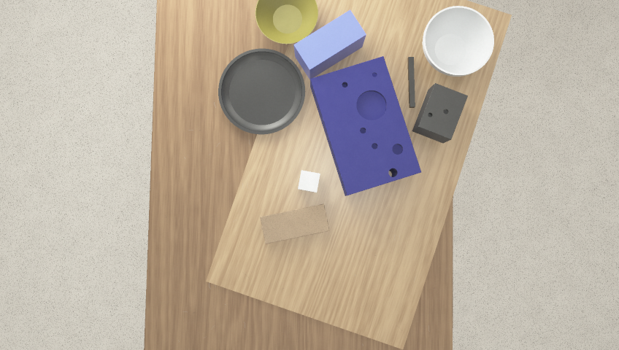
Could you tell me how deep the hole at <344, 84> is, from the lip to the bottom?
0.014 metres

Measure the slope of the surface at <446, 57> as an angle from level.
0°

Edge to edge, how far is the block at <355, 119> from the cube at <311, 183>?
0.029 metres

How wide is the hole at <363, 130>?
0.010 metres

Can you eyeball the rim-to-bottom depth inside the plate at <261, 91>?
0.008 metres

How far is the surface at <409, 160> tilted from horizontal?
0°

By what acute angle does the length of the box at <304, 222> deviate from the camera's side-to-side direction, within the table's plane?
12°

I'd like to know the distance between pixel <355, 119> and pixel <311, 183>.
0.123 metres

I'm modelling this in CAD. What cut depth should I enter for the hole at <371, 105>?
0.008 metres

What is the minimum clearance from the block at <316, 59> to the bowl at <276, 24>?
0.009 metres

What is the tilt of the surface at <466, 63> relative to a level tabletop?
41°

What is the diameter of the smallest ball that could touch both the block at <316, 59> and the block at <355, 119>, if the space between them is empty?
0.011 metres

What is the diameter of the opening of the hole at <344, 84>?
0.009 metres

